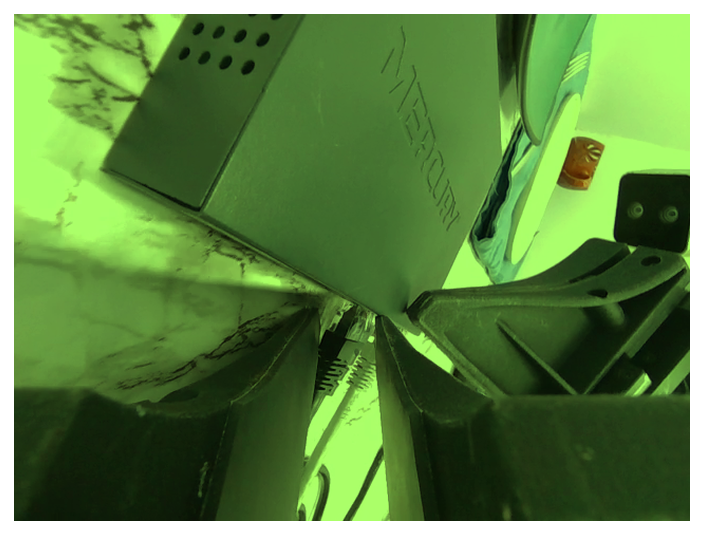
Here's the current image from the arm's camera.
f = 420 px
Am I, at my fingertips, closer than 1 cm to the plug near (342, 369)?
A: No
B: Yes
A
